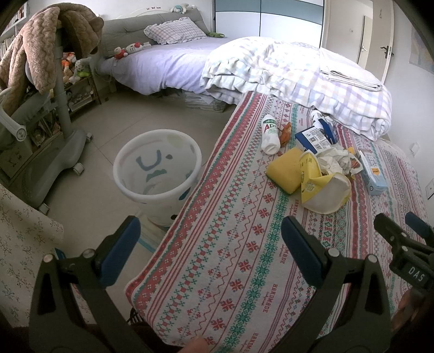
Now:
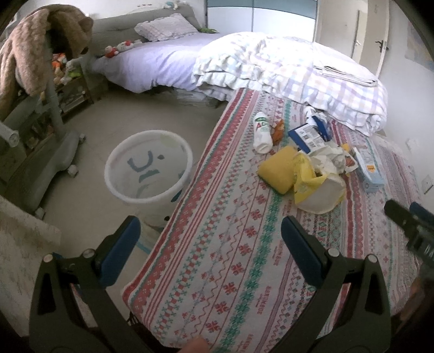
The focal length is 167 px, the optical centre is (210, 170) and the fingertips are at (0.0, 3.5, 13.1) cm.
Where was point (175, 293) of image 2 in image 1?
[180, 289]
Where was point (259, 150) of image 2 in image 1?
[267, 151]
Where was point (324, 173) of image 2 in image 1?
[330, 172]
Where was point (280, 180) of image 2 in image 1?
[287, 180]
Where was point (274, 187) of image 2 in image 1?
[282, 186]
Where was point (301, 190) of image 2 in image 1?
[308, 188]
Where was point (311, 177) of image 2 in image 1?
[317, 175]
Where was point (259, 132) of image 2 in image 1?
[267, 133]
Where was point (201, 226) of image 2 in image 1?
[209, 222]
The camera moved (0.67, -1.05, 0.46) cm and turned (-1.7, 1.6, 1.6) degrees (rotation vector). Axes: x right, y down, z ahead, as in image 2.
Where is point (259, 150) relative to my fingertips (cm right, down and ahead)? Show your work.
Match in image 1: (267, 151)
Lens distortion: small
Without the rotation = (267, 151) rotated by (1.7, -1.6, -1.6) degrees = (261, 145)
Disparity in y = 145 − 150 = -5 px, too small to triangulate
Depth by eye ≈ 29.7 cm
Right of the camera ≈ 8.9 cm
Down from the camera ≈ -3.7 cm
From the fingertips = (right, down, depth) − fingertips = (8.9, -3.7, 29.7) − (0.0, 3.5, 13.1) = (8.9, -7.2, 16.6) cm
Between the fingers? no
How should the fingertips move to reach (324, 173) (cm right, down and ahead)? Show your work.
Match in image 1: (330, 172)
Lens distortion: too large to triangulate
Depth by eye ≈ 20.6 cm
Right of the camera ≈ 16.8 cm
Down from the camera ≈ 0.3 cm
From the fingertips = (right, down, depth) − fingertips = (16.8, 0.3, 20.6) − (0.0, 3.5, 13.1) = (16.8, -3.2, 7.5) cm
Between the fingers? no
